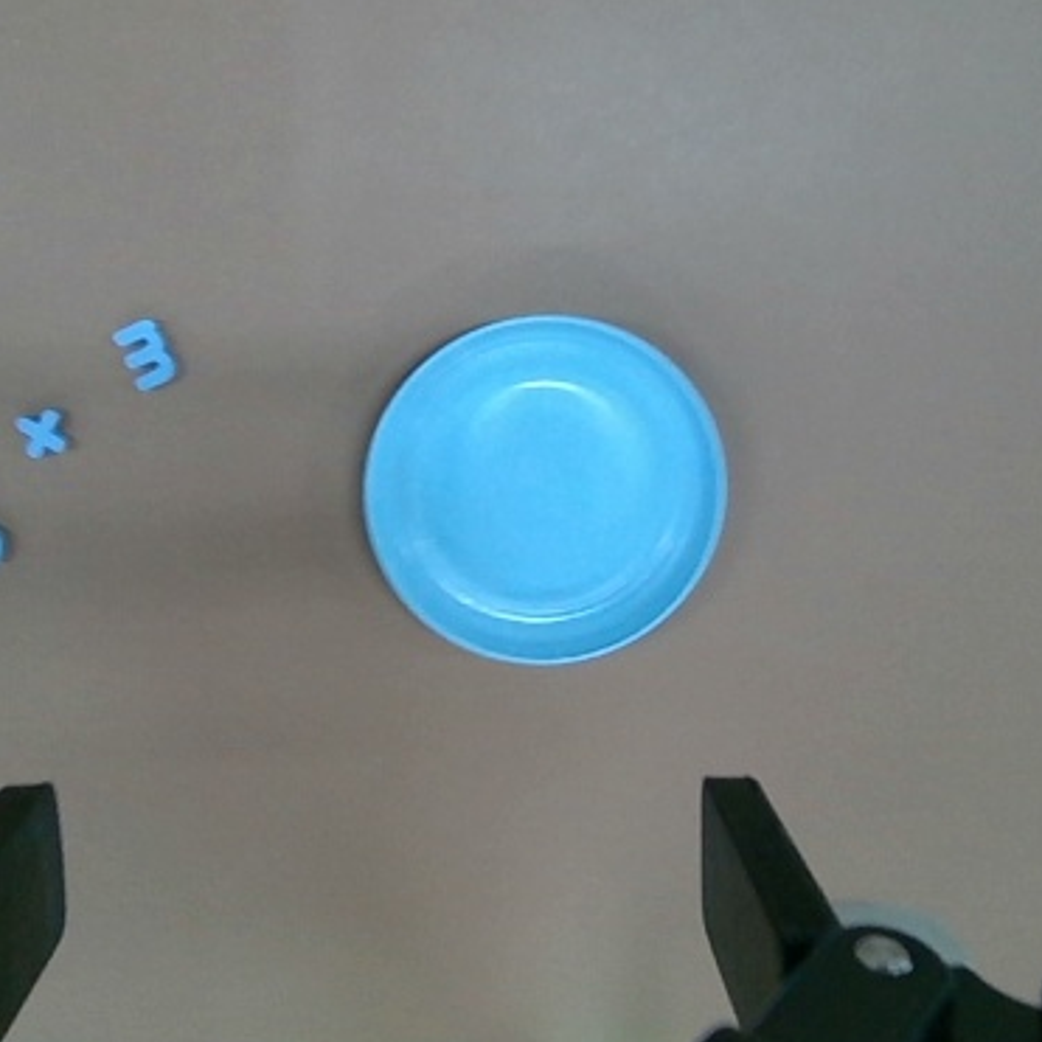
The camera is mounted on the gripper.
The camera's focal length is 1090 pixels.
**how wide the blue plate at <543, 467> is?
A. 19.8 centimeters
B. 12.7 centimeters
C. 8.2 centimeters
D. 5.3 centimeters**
A

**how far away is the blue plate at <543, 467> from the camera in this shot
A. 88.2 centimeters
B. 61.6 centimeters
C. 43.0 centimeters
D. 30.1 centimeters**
B

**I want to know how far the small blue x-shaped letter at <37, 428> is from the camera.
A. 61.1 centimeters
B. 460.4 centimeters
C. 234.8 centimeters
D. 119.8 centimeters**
A

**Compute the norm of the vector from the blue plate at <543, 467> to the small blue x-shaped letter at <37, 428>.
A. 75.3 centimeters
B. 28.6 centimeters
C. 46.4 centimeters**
B

